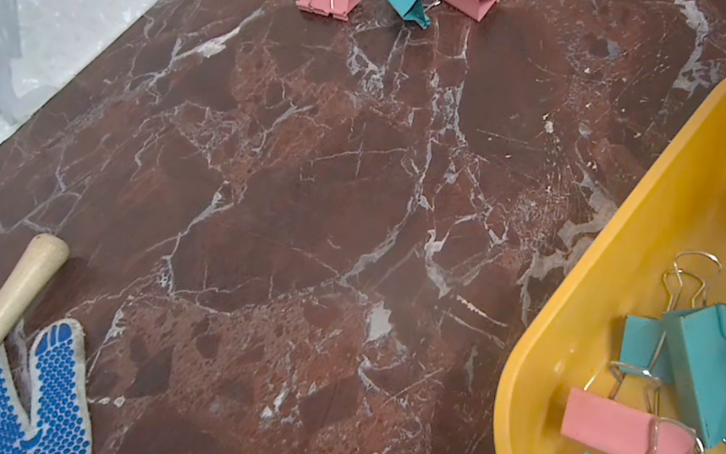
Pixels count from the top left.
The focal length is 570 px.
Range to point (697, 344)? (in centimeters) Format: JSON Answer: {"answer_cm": 21.5}
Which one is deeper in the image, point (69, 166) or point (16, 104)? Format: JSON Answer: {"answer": "point (16, 104)"}
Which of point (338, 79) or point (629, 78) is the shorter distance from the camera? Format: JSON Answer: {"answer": "point (629, 78)"}
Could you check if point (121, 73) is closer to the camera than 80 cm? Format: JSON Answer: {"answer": true}
